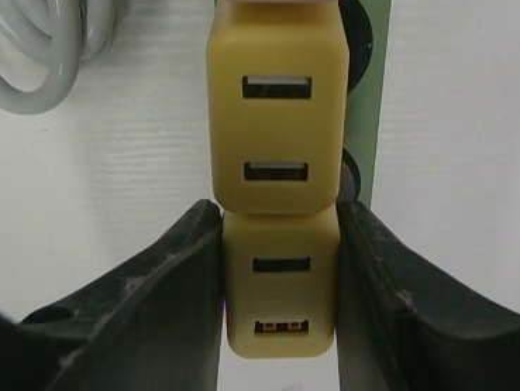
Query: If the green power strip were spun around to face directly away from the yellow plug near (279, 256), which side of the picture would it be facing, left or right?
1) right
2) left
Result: 1
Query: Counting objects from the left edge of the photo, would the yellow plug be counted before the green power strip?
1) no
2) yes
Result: 2
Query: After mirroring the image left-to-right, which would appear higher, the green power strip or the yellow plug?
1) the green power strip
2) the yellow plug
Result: 1
